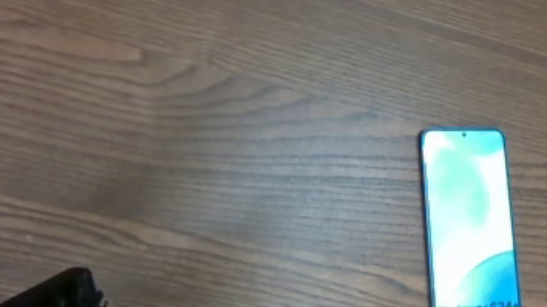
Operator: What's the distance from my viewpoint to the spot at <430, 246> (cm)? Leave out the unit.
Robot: 38.7
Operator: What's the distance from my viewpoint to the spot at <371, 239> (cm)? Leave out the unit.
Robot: 38.9
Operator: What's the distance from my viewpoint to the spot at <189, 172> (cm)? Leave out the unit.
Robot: 37.9
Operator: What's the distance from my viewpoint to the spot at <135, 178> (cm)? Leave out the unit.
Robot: 37.5
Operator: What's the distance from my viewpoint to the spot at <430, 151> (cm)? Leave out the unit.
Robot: 39.4
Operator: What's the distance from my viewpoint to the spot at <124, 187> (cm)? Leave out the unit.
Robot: 37.3
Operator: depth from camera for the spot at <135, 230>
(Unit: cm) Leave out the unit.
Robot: 37.0
